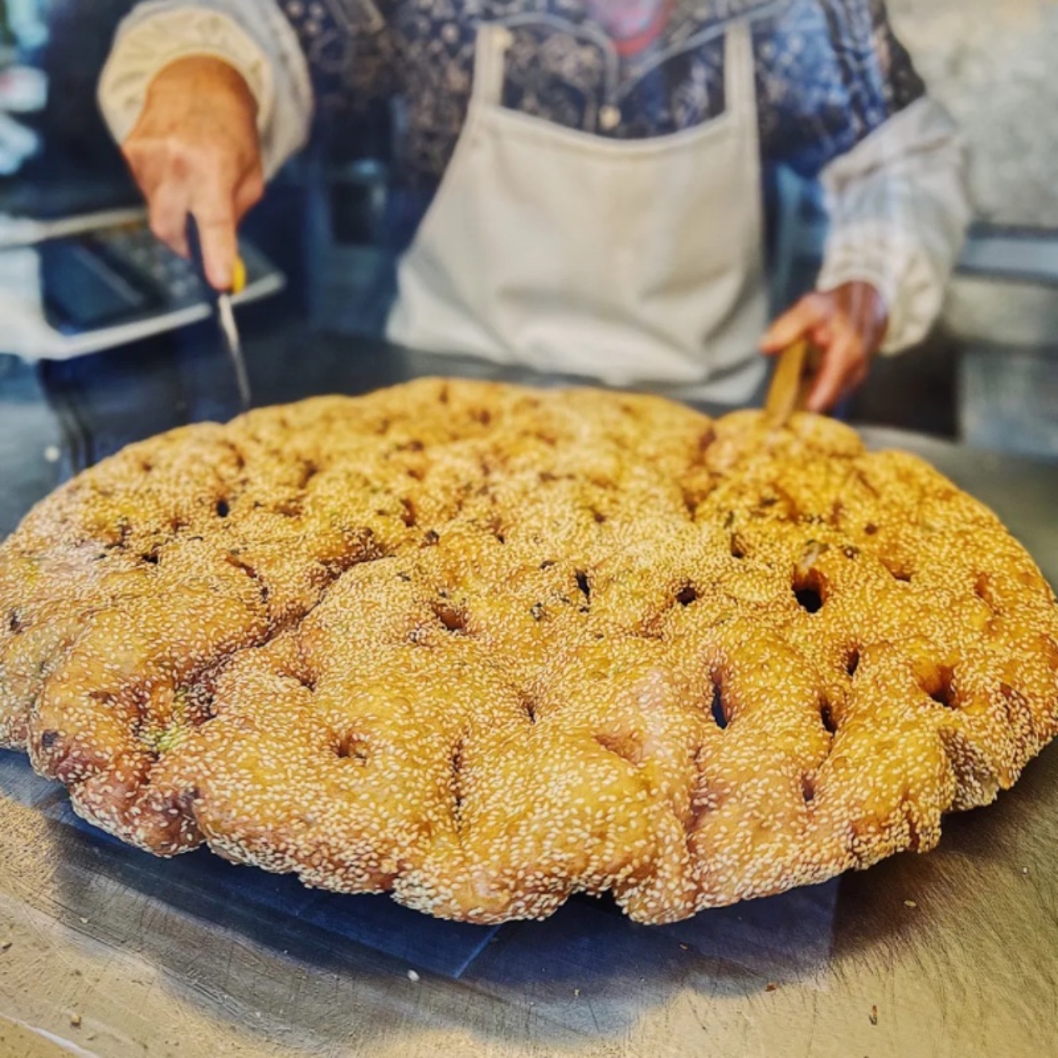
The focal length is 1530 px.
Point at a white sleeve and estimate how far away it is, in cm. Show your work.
Location: (899, 218)
Endpoints: (886, 351), (915, 102)
Span in the image = √((915 − 886)² + (351 − 102)²) = 251 px
Physical span ≈ 21.0 cm
Depth = focal length × physical span ÷ span in the image = 1530 × 21.0 ÷ 251 = 128.0 cm
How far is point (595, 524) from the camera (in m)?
1.080
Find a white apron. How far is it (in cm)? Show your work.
Location: (595, 245)
Endpoints: (413, 242), (762, 250)
Span in the image = √((762 − 413)² + (250 − 242)²) = 349 px
Physical span ≈ 33.4 cm
Depth = focal length × physical span ÷ span in the image = 1530 × 33.4 ÷ 349 = 146.4 cm
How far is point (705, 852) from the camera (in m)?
0.893
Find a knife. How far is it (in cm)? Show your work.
Location: (224, 310)
Endpoints: (191, 214), (249, 409)
Span in the image = √((249 − 191)² + (409 − 214)²) = 203 px
Physical span ≈ 16.6 cm
Depth = focal length × physical span ÷ span in the image = 1530 × 16.6 ÷ 203 = 125.1 cm
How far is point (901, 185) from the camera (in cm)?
127.0
